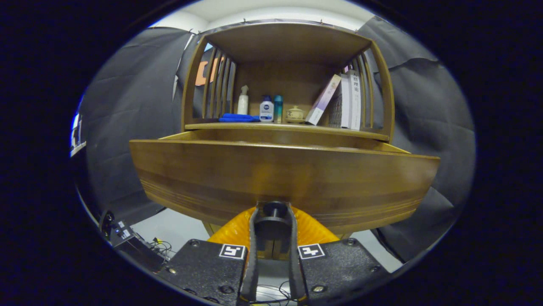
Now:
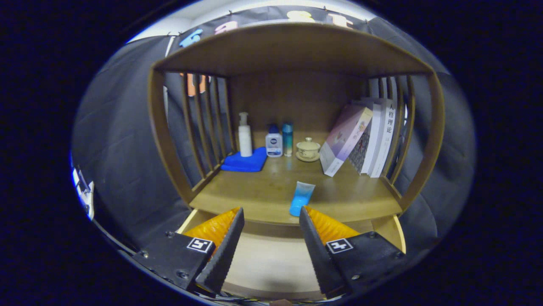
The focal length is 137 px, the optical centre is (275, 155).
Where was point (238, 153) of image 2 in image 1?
[235, 113]
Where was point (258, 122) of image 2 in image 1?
[255, 94]
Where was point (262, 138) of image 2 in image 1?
[257, 107]
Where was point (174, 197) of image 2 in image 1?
hidden
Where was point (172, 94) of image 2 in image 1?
[183, 82]
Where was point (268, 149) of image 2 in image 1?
[261, 114]
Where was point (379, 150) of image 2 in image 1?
[352, 104]
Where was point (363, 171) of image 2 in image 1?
[343, 123]
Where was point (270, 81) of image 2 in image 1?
[269, 67]
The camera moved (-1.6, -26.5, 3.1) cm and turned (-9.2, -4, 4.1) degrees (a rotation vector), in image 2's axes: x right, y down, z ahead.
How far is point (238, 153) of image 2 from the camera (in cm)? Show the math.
Same point in image 1: (235, 113)
Lens distortion: too large to triangulate
Depth by eye ≈ 52.1 cm
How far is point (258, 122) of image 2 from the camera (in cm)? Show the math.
Same point in image 1: (255, 94)
Lens distortion: too large to triangulate
Depth by eye ≈ 50.2 cm
